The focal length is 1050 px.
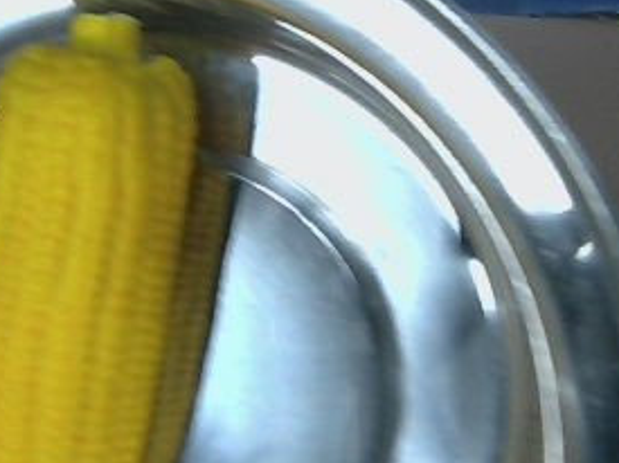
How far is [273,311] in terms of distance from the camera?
0.281 metres

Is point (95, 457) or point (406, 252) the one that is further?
point (406, 252)

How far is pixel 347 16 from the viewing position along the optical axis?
0.193 metres

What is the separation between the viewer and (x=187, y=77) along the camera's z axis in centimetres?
25.7

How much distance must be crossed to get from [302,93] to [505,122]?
85 millimetres

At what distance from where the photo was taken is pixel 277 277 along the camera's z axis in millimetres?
280

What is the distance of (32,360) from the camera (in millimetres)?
234

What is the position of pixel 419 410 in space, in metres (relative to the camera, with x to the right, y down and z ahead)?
(0.028, 0.044, 0.268)

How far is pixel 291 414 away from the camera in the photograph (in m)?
0.282

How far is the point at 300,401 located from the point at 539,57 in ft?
0.406

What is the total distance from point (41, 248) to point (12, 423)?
0.040 meters

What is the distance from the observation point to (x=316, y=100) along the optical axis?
0.864 ft

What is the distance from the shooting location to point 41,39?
0.249m

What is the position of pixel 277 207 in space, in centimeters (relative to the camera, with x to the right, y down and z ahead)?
(-0.8, -0.6, 27.7)

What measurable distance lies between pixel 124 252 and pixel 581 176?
0.341ft

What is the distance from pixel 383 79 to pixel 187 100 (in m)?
0.070

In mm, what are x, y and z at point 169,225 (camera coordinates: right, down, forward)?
(-33, -1, 246)

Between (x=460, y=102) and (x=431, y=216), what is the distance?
7.3cm

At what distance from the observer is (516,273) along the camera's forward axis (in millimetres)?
194
